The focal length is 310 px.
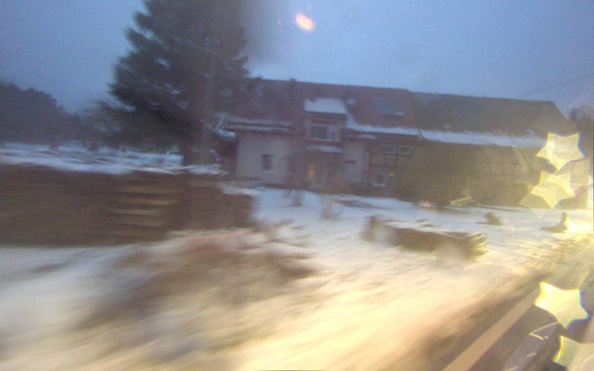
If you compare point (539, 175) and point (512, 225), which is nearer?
point (512, 225)

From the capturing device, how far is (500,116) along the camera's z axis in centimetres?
2539

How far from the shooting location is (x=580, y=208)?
18.7 metres

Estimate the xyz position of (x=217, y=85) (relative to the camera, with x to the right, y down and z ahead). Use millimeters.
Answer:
(-533, -658, 2167)

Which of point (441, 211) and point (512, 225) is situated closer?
point (512, 225)

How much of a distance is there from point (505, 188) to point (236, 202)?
2275cm

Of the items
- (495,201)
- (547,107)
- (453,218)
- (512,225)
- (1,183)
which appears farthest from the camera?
(547,107)

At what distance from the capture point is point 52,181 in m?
6.41

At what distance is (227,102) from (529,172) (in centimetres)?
2766

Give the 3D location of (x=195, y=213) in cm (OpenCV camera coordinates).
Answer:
(-274, 86, 861)

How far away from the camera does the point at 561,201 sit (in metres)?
23.1

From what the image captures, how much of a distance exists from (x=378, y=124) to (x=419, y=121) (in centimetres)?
339

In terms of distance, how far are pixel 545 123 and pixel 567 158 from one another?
350cm

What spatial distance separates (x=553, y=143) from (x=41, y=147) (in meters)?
30.4

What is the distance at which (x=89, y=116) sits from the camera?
69.7 feet

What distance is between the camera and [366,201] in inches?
653

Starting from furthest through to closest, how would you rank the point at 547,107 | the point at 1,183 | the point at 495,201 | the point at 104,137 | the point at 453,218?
the point at 547,107, the point at 495,201, the point at 104,137, the point at 453,218, the point at 1,183

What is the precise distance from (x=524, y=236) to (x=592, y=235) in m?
2.37

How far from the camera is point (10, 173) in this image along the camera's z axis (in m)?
6.17

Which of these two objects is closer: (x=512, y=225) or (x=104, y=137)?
(x=512, y=225)

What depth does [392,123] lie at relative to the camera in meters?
24.2

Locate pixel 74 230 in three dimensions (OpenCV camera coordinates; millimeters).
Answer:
(-4790, 1023, 6736)

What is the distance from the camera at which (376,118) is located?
24467mm
